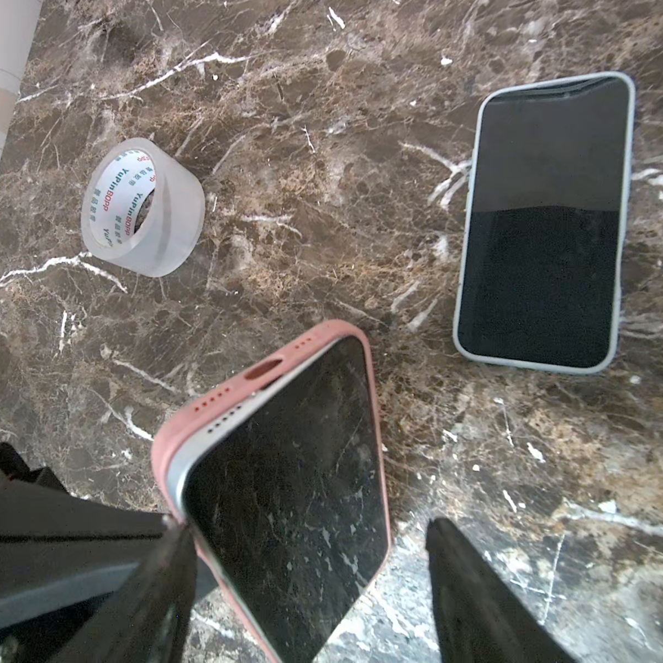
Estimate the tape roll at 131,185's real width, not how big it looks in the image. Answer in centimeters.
10.4 centimeters
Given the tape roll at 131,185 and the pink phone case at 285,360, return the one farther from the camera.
The tape roll
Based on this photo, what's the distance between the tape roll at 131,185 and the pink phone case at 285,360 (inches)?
12.2 inches
